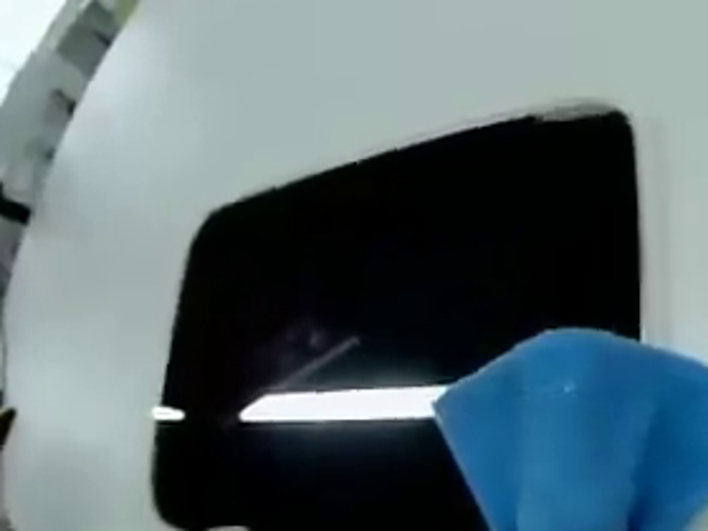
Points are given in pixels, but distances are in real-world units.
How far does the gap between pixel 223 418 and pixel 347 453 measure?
0.074 m

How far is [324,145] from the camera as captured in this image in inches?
9.96

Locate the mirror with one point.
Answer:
(395,312)

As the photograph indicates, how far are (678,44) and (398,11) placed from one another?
159mm

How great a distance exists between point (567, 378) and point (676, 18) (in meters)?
0.155

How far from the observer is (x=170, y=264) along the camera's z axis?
0.313m

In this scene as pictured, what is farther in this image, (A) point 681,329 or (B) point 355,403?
(B) point 355,403

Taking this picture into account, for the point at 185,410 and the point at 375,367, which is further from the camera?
the point at 185,410

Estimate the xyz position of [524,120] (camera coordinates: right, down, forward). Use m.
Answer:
(0.057, -0.052, 0.177)

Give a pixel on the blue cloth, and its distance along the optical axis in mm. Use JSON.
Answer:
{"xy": [587, 471], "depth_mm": 86}

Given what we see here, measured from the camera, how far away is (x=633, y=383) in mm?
91

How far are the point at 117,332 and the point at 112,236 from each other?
0.347ft

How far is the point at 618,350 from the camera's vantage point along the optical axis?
0.309 ft

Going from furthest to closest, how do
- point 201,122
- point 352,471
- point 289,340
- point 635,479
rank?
point 201,122 > point 289,340 > point 352,471 > point 635,479

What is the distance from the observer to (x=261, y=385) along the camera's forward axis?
210 millimetres

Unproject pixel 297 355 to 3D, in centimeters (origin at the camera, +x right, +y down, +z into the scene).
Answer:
(-2.3, 3.3, 20.2)

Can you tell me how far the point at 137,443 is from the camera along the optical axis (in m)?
0.274

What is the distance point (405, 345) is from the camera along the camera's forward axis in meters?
0.170

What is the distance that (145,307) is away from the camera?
0.317 m
